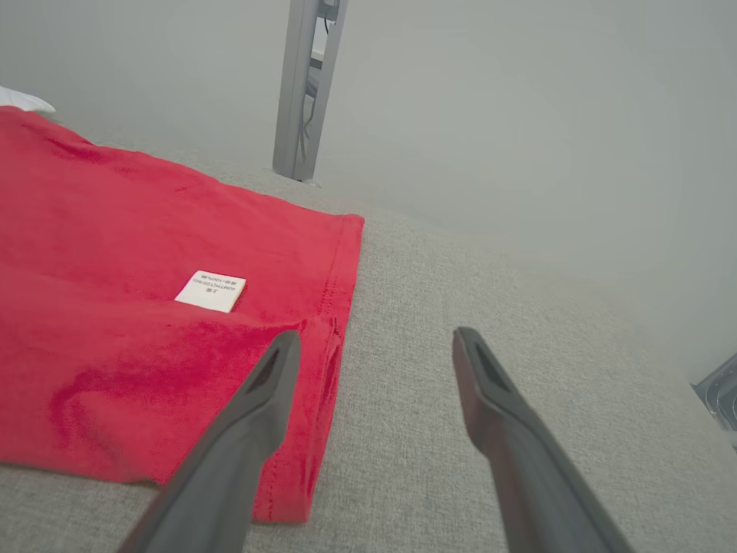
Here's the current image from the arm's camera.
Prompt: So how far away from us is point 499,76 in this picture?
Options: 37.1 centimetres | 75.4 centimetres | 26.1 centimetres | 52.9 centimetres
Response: 52.9 centimetres

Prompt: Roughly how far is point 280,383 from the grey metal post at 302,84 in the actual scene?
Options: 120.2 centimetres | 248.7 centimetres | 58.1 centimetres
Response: 58.1 centimetres

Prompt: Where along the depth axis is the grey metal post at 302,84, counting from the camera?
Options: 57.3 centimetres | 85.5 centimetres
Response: 57.3 centimetres

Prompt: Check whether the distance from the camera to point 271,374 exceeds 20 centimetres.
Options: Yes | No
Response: No

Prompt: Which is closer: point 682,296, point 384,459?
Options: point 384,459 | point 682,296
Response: point 384,459

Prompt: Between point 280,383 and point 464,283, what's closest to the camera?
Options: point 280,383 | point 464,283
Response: point 280,383

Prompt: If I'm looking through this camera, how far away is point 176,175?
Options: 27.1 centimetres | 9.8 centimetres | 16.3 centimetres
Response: 27.1 centimetres

